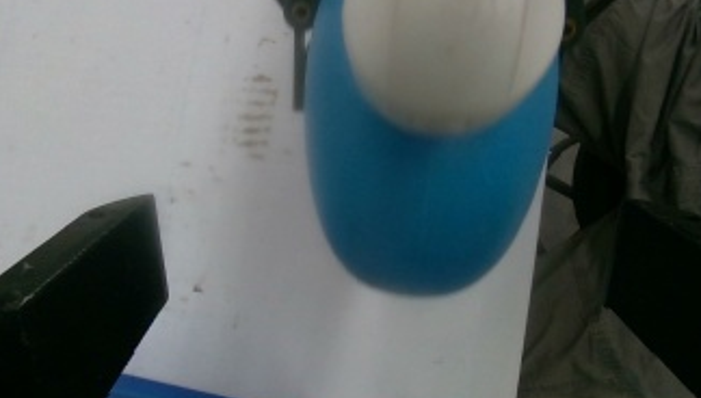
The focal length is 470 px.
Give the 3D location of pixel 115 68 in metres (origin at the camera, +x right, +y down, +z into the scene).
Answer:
(-0.205, -0.115, 0.399)

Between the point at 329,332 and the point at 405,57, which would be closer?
the point at 405,57

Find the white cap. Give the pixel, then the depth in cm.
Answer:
(451, 24), 7.1 cm

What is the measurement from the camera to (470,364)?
1.178 feet

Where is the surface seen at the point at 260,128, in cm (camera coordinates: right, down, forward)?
(-7.5, -5.9, 38.7)

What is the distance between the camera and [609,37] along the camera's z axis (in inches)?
19.72

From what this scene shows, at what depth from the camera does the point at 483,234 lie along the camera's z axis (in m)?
0.10

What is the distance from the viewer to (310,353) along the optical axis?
0.36 meters

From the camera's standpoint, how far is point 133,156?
389 millimetres

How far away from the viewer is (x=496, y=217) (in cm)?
9.7

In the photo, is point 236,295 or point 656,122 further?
point 656,122

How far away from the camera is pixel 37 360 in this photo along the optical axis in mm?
60

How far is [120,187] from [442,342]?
11.48 inches

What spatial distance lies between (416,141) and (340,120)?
0.02 m

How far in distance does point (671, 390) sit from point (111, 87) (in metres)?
0.59

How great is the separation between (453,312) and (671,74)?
1.153 ft

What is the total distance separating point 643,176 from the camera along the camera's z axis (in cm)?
49.1

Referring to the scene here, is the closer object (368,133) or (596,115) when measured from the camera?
(368,133)
